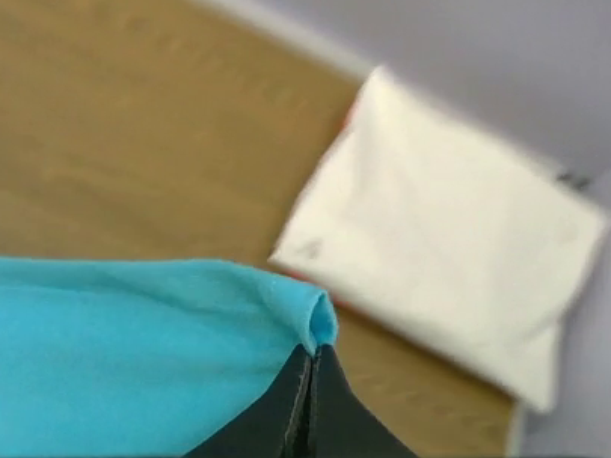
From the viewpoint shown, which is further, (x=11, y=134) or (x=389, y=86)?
(x=389, y=86)

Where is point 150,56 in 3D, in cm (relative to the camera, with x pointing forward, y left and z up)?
(56.2, 14.1, 15.6)

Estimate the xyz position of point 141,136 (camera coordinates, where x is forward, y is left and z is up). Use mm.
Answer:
(525, 141, 79)

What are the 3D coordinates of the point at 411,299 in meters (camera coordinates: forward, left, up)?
(0.472, -0.085, -0.057)

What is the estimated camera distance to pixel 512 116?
62.8cm

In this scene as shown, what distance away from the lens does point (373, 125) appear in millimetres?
527

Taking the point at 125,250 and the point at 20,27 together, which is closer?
the point at 125,250

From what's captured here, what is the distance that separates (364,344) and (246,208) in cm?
15.6

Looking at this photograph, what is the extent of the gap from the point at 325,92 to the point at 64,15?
246 mm

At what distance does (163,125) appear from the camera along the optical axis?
53.6cm

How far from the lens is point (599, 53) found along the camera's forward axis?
1.738 feet

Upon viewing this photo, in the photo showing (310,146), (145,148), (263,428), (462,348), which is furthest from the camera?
(310,146)

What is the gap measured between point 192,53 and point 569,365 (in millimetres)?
463

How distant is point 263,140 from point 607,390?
0.374 metres

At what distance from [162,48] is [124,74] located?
4.7 centimetres

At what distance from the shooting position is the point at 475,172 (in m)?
0.543

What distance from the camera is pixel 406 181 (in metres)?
0.517

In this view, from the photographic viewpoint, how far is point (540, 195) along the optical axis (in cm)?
55.8

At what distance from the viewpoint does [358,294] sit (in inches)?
18.50

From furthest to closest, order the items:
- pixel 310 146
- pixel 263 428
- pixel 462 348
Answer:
pixel 310 146 → pixel 462 348 → pixel 263 428

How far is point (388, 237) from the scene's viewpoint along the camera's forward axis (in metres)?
0.489

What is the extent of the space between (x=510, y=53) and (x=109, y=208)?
15.41 inches
